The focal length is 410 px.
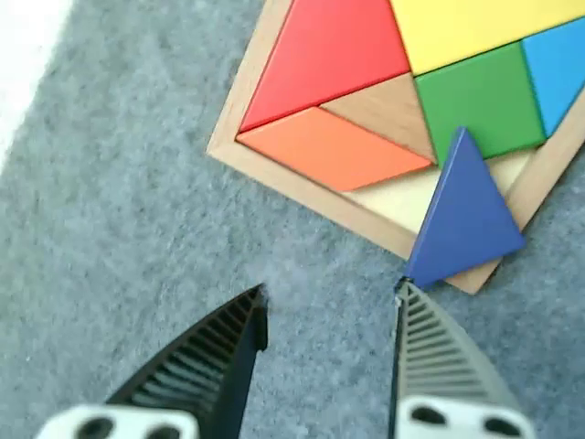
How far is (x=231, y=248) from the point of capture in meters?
0.184

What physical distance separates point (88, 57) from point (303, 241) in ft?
0.402

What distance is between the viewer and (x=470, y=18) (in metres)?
0.134

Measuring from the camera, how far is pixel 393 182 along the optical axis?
15.9cm

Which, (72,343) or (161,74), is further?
(72,343)

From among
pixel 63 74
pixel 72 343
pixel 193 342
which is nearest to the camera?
pixel 193 342

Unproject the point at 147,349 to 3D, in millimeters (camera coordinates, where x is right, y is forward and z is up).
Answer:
(-72, 207, -65)

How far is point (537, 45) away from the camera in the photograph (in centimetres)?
13.1

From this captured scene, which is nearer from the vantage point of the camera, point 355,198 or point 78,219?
point 355,198

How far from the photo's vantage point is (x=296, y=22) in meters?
0.147

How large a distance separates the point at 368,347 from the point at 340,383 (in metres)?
0.023

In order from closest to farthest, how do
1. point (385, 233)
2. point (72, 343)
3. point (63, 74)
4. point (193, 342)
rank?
1. point (193, 342)
2. point (385, 233)
3. point (63, 74)
4. point (72, 343)

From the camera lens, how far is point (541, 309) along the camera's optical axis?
0.522 feet

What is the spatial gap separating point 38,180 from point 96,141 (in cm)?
4.0

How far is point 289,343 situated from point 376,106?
0.359ft

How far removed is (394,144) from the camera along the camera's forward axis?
0.486 ft

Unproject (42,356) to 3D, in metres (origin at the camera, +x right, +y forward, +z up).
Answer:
(-0.136, 0.225, -0.074)

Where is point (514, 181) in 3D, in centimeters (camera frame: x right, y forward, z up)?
(7.8, 14.6, 1.4)

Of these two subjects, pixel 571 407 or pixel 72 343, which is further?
pixel 72 343

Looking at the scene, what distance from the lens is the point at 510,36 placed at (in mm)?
133

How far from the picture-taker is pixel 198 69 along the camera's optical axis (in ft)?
0.553

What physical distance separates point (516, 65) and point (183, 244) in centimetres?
14.7

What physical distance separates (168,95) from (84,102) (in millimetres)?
41
